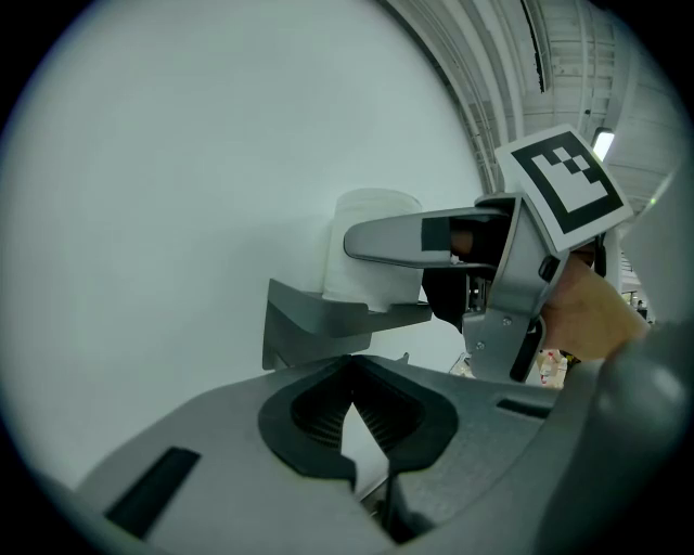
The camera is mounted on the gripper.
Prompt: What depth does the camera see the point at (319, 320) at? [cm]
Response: 8.4

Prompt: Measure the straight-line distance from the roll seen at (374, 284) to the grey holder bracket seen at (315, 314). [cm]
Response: 5.9

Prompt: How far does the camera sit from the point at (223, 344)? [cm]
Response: 12.3

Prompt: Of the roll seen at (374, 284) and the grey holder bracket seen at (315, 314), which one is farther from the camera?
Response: roll

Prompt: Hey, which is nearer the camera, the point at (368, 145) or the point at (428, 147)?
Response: point at (368, 145)

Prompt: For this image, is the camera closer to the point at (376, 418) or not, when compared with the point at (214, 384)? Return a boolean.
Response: True

